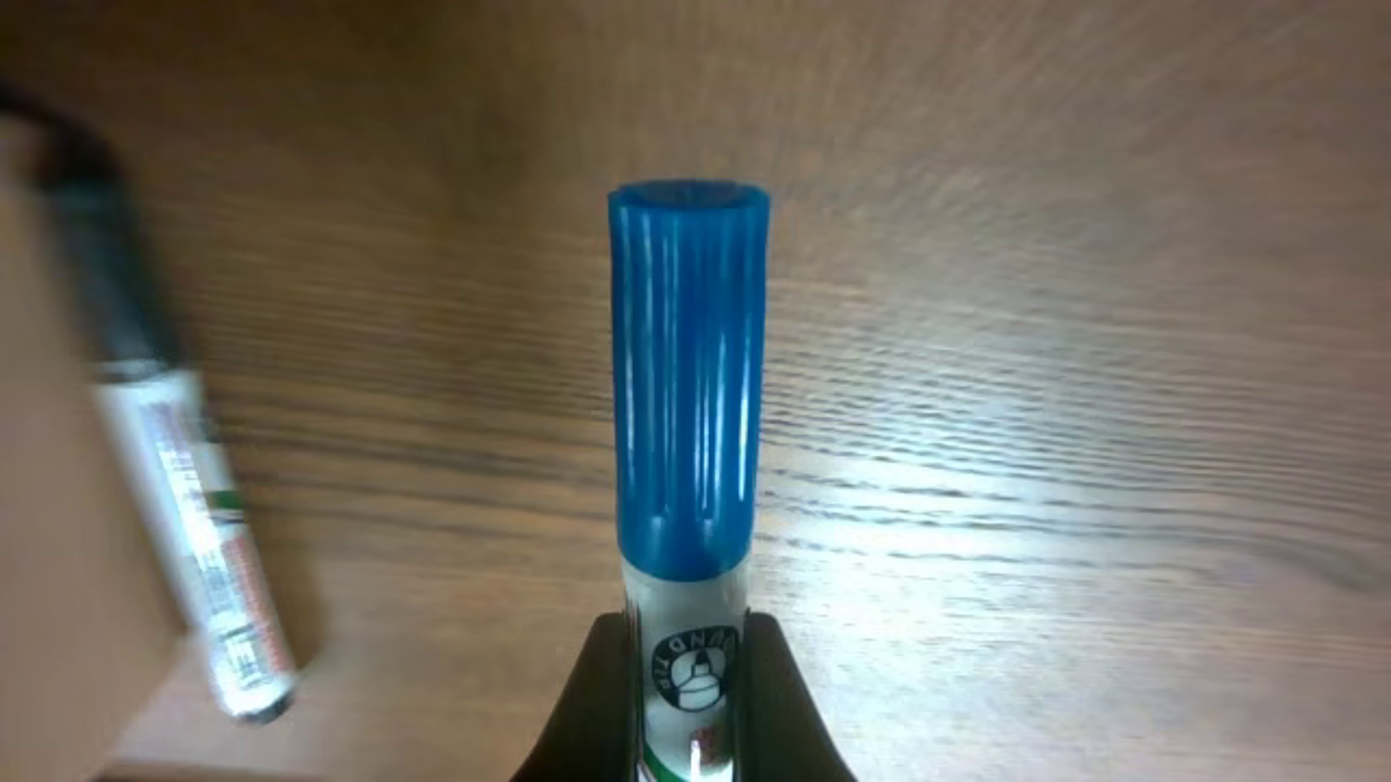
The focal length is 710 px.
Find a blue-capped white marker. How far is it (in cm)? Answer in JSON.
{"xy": [687, 224], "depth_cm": 6.2}
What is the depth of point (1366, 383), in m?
0.169
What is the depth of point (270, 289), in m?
0.147
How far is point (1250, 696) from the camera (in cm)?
22.1
